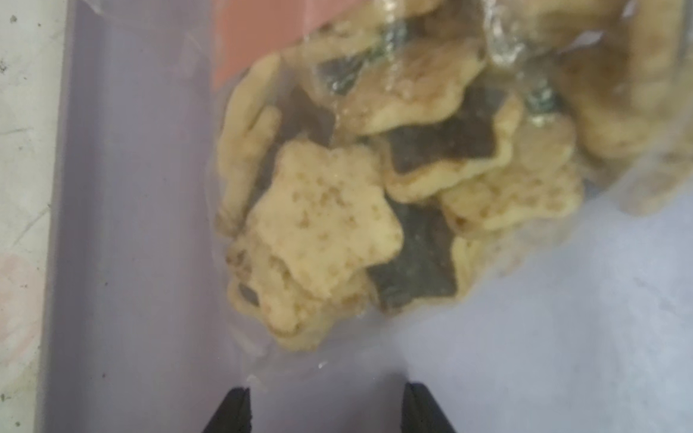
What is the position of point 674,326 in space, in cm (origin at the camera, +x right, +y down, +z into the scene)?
(7.4, 2.3, 9.6)

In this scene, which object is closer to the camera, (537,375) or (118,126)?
(537,375)

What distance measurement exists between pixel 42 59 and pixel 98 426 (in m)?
0.113

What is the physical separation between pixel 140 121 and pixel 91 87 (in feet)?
0.073

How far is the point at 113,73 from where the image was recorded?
0.125 metres

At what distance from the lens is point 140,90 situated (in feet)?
0.402

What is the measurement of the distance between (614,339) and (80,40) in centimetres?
17.3

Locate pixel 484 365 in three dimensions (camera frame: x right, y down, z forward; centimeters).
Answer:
(3.4, 3.4, 10.3)

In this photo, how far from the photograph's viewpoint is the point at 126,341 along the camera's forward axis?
11.8 centimetres

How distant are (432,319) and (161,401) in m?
0.079

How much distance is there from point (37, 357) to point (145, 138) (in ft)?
0.234

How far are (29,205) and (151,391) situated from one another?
2.77 inches

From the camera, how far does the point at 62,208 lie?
0.401 ft

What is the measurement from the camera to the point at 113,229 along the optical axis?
4.78 inches

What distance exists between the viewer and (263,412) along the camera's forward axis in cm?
11.1

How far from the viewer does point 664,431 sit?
0.096m

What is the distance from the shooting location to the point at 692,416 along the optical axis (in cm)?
9.5

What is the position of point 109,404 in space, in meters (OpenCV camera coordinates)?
(-0.069, 0.051, 0.118)

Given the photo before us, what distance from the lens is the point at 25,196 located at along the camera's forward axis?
128 millimetres

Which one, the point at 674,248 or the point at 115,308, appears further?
the point at 115,308
